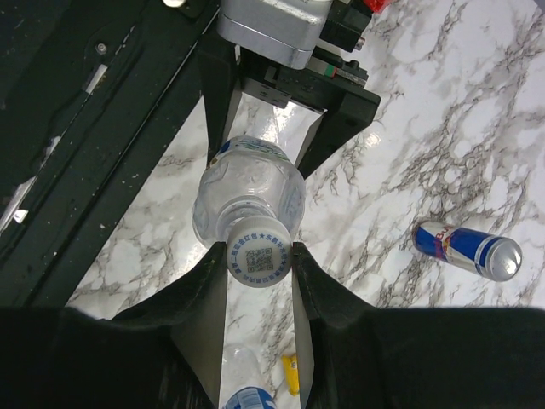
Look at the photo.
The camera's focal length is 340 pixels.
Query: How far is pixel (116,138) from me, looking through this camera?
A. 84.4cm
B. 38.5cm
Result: B. 38.5cm
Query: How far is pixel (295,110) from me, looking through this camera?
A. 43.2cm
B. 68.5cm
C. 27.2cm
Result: A. 43.2cm
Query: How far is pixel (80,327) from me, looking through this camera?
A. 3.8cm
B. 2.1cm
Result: A. 3.8cm
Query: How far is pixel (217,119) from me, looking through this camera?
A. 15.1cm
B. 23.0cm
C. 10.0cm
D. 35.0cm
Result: B. 23.0cm
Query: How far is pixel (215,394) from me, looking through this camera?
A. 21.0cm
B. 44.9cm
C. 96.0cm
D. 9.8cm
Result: D. 9.8cm
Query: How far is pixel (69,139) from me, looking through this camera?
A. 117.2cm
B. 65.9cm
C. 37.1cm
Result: C. 37.1cm
